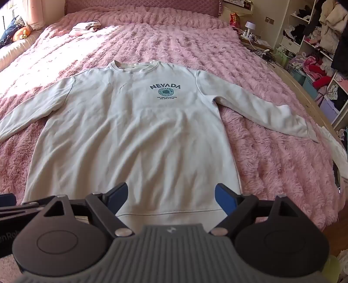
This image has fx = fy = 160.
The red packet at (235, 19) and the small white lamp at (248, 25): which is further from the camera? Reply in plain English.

The red packet, I'd say.

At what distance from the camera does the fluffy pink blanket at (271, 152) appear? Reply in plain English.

The fluffy pink blanket at (271, 152) sits about 36.5 cm away.

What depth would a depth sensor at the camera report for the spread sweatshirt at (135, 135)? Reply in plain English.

Its depth is about 35.1 cm.

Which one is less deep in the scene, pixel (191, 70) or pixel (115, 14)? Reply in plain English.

Pixel (191, 70) is in front.

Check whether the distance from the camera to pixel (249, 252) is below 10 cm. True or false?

True.

